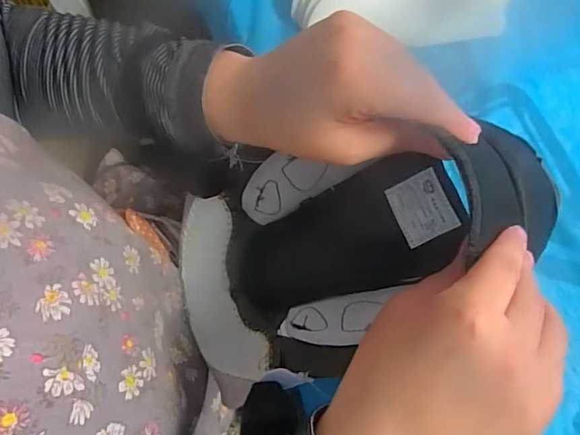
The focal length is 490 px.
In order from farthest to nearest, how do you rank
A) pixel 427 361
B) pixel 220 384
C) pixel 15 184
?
pixel 220 384, pixel 15 184, pixel 427 361

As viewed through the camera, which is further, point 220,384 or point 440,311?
point 220,384

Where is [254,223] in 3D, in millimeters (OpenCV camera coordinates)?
(-29, 5, 396)

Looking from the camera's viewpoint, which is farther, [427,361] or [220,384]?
[220,384]

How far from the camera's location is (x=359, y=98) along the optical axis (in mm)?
243

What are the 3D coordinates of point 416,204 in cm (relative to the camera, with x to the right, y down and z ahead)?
(8.9, -0.9, 34.6)

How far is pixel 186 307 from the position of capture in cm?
41.2

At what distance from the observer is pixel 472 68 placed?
17.48 inches

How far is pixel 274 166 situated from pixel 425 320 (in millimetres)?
187

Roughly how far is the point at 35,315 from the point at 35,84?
0.591ft

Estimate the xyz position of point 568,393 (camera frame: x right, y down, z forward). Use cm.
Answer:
(20.3, 12.8, 36.2)

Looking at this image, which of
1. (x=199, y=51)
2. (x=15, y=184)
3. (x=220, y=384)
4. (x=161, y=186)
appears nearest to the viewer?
(x=15, y=184)

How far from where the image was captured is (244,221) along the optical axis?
0.397 meters

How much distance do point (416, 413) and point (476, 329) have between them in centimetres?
4.4

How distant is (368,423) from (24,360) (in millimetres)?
160

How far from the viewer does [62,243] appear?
264mm

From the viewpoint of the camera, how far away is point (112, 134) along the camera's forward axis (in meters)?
0.351

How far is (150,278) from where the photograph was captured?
0.350 m

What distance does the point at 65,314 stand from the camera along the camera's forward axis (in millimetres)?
250

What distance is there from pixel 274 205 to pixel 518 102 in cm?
23.8

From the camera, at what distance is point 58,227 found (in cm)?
26.7

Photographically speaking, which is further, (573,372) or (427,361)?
(573,372)

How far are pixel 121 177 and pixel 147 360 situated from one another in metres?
0.342
